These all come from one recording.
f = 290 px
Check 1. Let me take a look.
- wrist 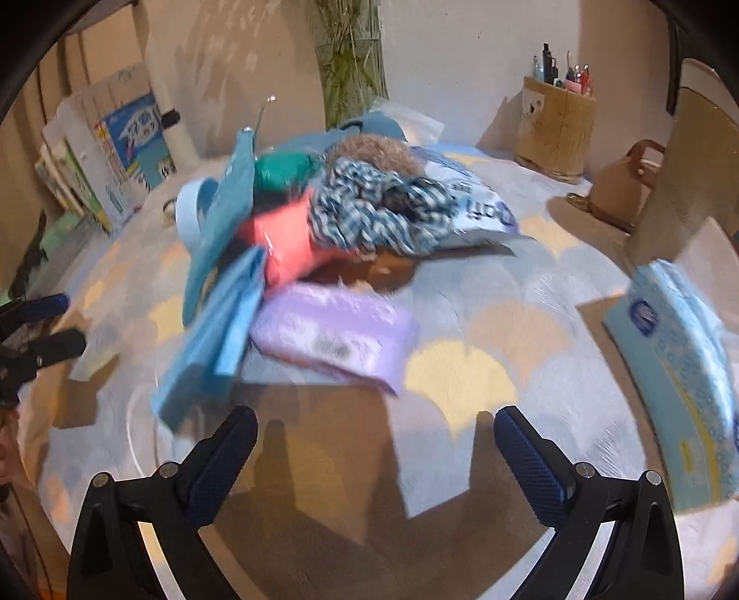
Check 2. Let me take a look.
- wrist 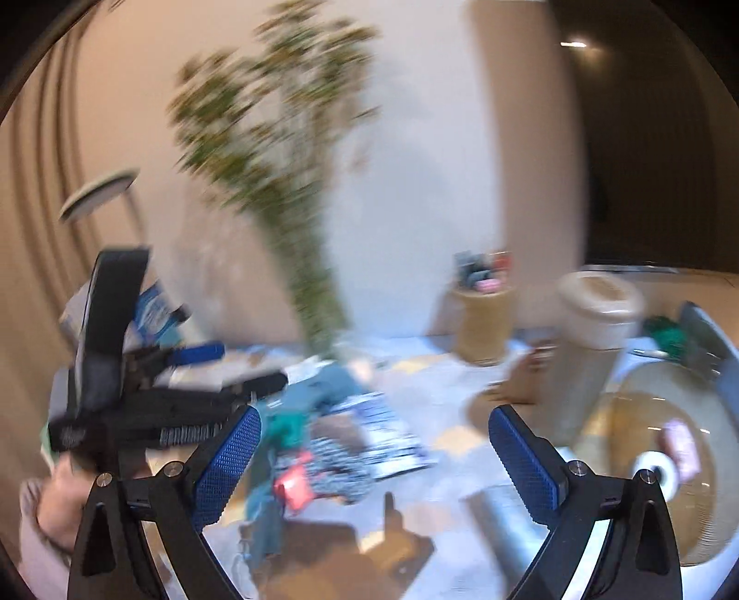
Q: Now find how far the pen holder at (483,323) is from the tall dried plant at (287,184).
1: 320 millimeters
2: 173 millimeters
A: 1
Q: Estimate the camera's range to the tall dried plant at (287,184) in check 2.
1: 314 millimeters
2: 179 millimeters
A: 1
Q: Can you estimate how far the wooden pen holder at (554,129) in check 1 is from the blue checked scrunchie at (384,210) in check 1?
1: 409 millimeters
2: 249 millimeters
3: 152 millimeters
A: 2
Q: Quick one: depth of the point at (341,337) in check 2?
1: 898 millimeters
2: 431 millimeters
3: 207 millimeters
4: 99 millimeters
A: 2
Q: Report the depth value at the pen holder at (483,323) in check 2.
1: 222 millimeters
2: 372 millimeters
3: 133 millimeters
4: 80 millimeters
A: 2
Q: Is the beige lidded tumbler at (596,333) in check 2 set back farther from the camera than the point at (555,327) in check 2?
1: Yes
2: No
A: 2
